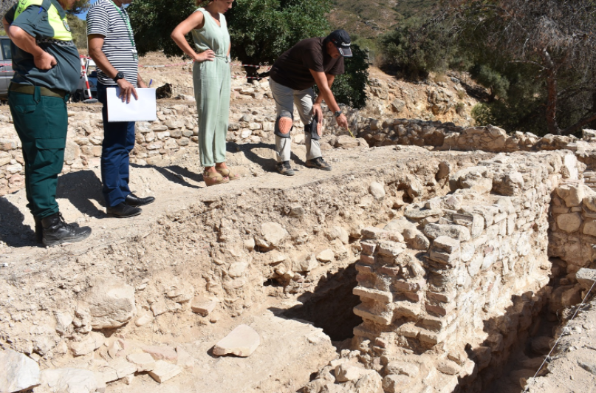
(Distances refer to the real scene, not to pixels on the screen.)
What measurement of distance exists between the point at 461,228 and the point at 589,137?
6.46m

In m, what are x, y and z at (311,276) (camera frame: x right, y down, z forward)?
(0.14, 0.82, 4.77)

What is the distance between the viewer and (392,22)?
1583 inches

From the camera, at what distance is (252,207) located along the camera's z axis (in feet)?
14.3

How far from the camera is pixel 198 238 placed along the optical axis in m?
4.01

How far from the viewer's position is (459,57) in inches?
910

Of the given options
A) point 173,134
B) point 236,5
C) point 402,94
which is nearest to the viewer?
point 173,134

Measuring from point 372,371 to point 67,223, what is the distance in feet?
8.02

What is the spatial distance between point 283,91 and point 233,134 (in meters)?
1.94

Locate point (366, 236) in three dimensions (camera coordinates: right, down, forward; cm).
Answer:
(54, 31, 362)

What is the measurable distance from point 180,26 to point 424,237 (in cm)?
285

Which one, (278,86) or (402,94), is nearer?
(278,86)

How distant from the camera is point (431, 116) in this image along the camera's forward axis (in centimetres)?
2161

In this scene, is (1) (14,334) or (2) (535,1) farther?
(2) (535,1)

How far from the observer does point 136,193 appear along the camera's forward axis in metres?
4.51

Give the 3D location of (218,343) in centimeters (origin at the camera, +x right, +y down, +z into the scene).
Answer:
(-60, 111, 351)

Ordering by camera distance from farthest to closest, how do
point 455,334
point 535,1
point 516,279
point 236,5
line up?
point 236,5, point 535,1, point 516,279, point 455,334

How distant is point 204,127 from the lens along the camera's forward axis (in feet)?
15.1

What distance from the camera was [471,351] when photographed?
3.70 m

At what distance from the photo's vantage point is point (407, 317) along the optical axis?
3.45 metres

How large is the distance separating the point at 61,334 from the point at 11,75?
290 inches

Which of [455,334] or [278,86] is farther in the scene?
[278,86]

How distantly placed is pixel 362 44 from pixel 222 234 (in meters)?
23.0
